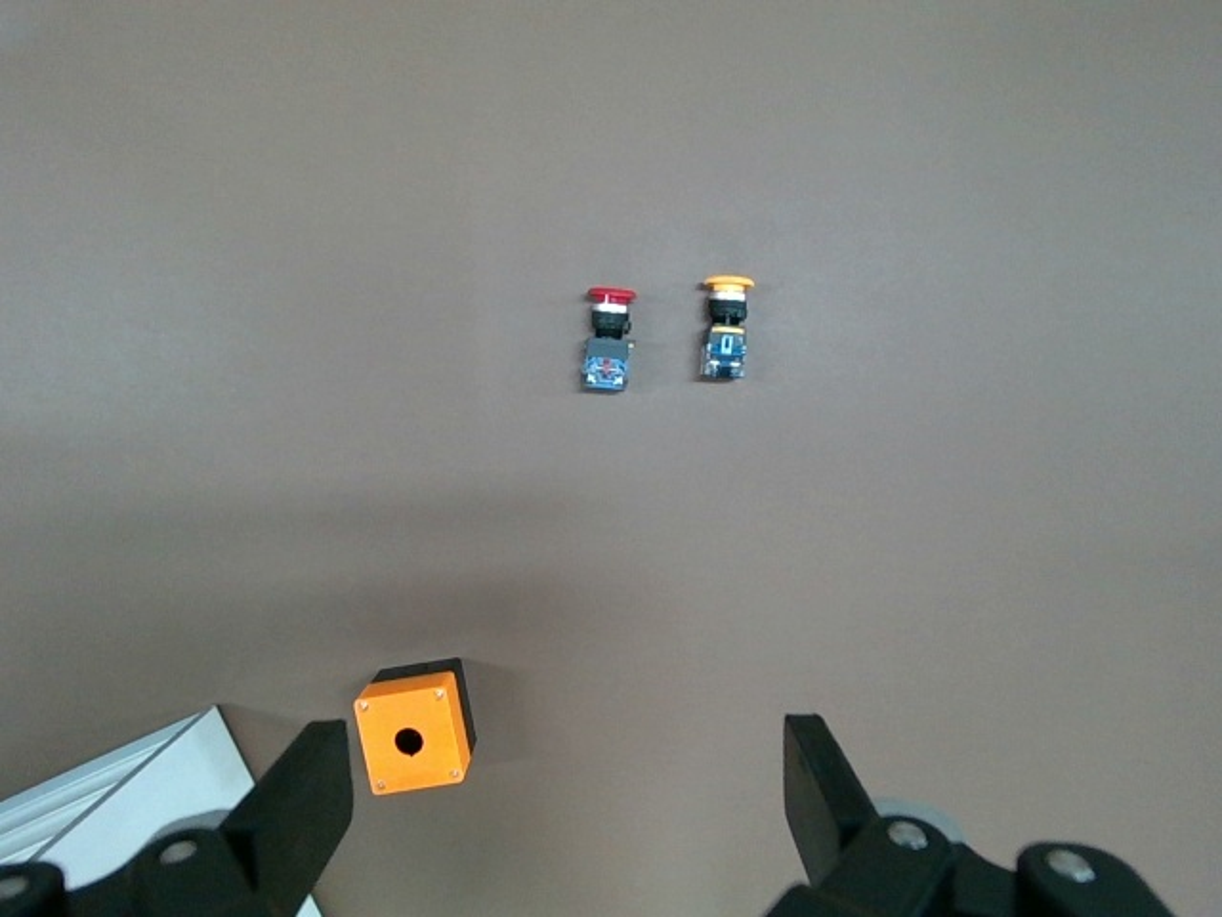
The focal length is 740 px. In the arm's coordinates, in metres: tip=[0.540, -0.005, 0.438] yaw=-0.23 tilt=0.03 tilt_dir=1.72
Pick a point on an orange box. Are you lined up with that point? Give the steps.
Orange box: at (413, 711)
Going straight down, the gripper lands at: (604, 489)
Gap right in the image ≈ -0.146 m
Gap up in the image ≈ -0.162 m
Image right, in the arm's axes = (cos(yaw), sin(yaw)) = (cos(-0.23), sin(-0.23)) = (0.974, -0.228)
Image up, in the arm's axes = (-sin(yaw), cos(yaw)) = (0.228, 0.974)
Move = gap right × image right + gap up × image up = -0.146 × (0.974, -0.228) + (-0.162) × (0.228, 0.974) = (-0.179, -0.125) m
New position = tip + move = (0.540, -0.005) + (-0.179, -0.125) = (0.361, -0.130) m
Length of the move = √((-0.179)² + (-0.125)²) = 0.218 m
Lined up (within 0.02 m)? 0.218 ≥ 0.02, so no
